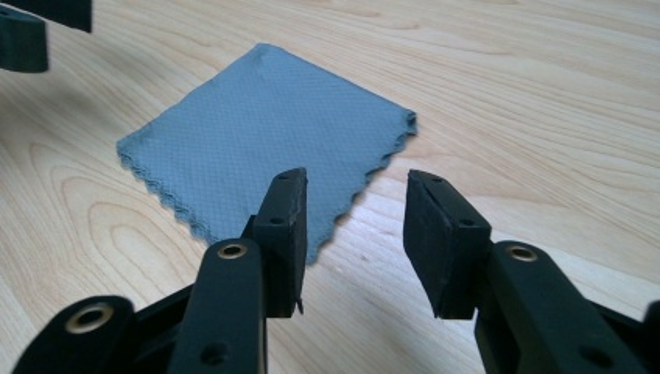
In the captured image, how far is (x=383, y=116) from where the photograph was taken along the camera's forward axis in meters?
0.184

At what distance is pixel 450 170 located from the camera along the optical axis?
0.166 metres

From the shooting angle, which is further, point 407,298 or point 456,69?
point 456,69

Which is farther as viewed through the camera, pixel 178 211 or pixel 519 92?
pixel 519 92

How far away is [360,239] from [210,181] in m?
0.081

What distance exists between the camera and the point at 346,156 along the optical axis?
17.3cm

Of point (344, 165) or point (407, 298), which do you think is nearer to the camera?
point (407, 298)

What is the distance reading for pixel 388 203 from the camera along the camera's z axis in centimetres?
15.8

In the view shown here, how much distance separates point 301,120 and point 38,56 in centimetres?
12.0

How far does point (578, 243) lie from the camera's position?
0.455 ft

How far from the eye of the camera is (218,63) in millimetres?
236

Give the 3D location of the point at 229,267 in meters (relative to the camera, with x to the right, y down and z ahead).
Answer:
(-0.019, 0.016, 0.065)

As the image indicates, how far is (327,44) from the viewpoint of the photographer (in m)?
0.237

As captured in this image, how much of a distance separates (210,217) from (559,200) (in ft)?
0.524

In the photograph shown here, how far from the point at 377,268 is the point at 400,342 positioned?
29 millimetres

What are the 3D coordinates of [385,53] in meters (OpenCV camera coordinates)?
(0.037, -0.088, 0.225)

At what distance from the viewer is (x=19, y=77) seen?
0.250m

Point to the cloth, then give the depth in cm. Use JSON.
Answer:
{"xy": [257, 156], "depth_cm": 17.9}
